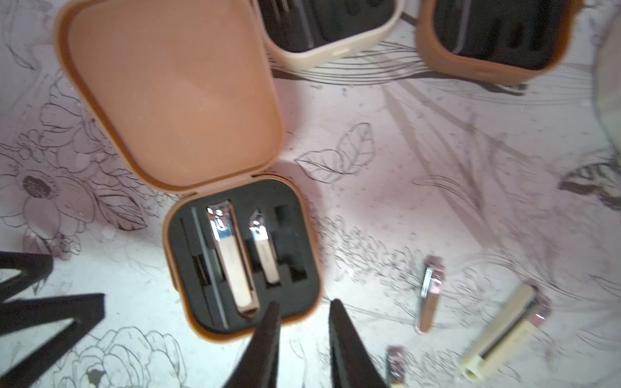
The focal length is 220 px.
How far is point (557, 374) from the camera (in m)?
0.185
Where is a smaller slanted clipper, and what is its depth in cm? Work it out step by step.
Position in the image: (266, 251)
Edges: (253, 212), (276, 283)
Size in the image = √((276 − 253)² + (283 − 212)²) = 75 px
Actual size ≈ 5.5 cm
Depth = focal length × actual size ÷ size in the image = 220 × 5.5 ÷ 75 = 16.1 cm
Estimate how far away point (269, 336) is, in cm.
7.3
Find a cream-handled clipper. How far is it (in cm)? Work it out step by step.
Position in the image: (221, 213)
Edges: (218, 203), (247, 312)
Size in the image = √((247 − 218)² + (312 − 203)²) = 113 px
Actual size ≈ 8.2 cm
Depth = focal length × actual size ÷ size in the image = 220 × 8.2 ÷ 113 = 16.0 cm
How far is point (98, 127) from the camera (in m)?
0.175
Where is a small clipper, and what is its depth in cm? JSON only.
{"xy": [525, 313], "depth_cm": 17.0}
